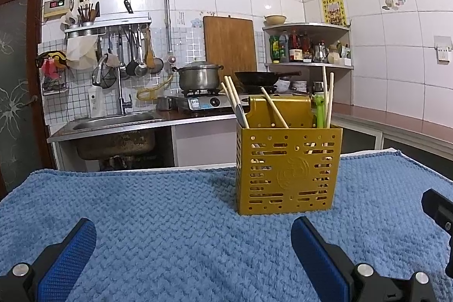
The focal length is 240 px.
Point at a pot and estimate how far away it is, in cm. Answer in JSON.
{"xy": [197, 76], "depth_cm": 130.2}
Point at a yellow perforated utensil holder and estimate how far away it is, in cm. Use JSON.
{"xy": [287, 170], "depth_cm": 30.9}
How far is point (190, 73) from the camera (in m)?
1.30
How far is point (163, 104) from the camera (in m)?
1.58
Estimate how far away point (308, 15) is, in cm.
177.0
